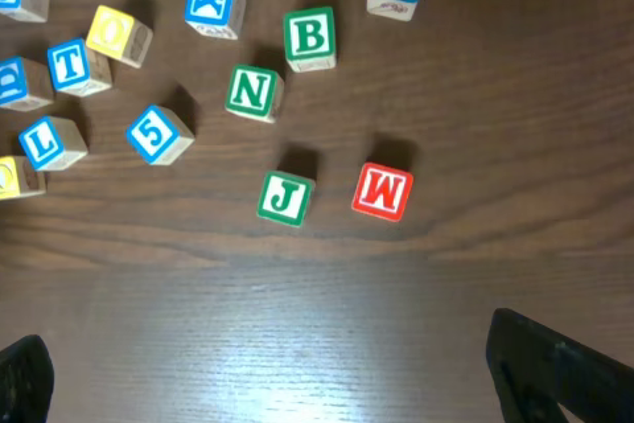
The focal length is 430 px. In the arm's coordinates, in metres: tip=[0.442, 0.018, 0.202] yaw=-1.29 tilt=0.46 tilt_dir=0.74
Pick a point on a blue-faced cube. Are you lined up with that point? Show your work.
Blue-faced cube: pixel (215, 4)
Going straight down, the gripper lands at: (322, 247)
Error right in the picture ≈ -0.066 m
Error up in the picture ≈ 0.158 m
Picture right, in the arm's axes = (cos(yaw), sin(yaw)) = (cos(-1.29), sin(-1.29)) = (0.277, -0.961)
Picture up, in the arm's axes = (-sin(yaw), cos(yaw)) = (0.961, 0.277)
Move = error right × picture right + error up × picture up = -0.066 × (0.277, -0.961) + 0.158 × (0.961, 0.277) = (0.134, 0.107) m
Goal = tip + move = (0.442, 0.018) + (0.134, 0.107) = (0.576, 0.125) m
Distance to move = √(0.134² + 0.107²) = 0.171 m
Lined up (within 0.02 m)? 0.171 ≥ 0.02, so no
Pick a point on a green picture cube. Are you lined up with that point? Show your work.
Green picture cube: pixel (309, 24)
Going straight down, the gripper lands at: (322, 247)
Error right in the picture ≈ -0.006 m
Error up in the picture ≈ 0.141 m
Picture right, in the arm's axes = (cos(yaw), sin(yaw)) = (cos(-1.29), sin(-1.29)) = (0.277, -0.961)
Picture up, in the arm's axes = (-sin(yaw), cos(yaw)) = (0.961, 0.277)
Move = error right × picture right + error up × picture up = -0.006 × (0.277, -0.961) + 0.141 × (0.961, 0.277) = (0.134, 0.045) m
Goal = tip + move = (0.442, 0.018) + (0.134, 0.045) = (0.576, 0.063) m
Distance to move = √(0.134² + 0.045²) = 0.141 m
Lined up (within 0.02 m)? 0.141 ≥ 0.02, so no
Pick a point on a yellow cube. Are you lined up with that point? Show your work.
Yellow cube: pixel (119, 38)
Going straight down, the gripper lands at: (322, 247)
Error right in the picture ≈ -0.135 m
Error up in the picture ≈ 0.142 m
Picture right, in the arm's axes = (cos(yaw), sin(yaw)) = (cos(-1.29), sin(-1.29)) = (0.277, -0.961)
Picture up, in the arm's axes = (-sin(yaw), cos(yaw)) = (0.961, 0.277)
Move = error right × picture right + error up × picture up = -0.135 × (0.277, -0.961) + 0.142 × (0.961, 0.277) = (0.099, 0.169) m
Goal = tip + move = (0.442, 0.018) + (0.099, 0.169) = (0.541, 0.187) m
Distance to move = √(0.099² + 0.169²) = 0.196 m
Lined up (within 0.02 m)? 0.196 ≥ 0.02, so no
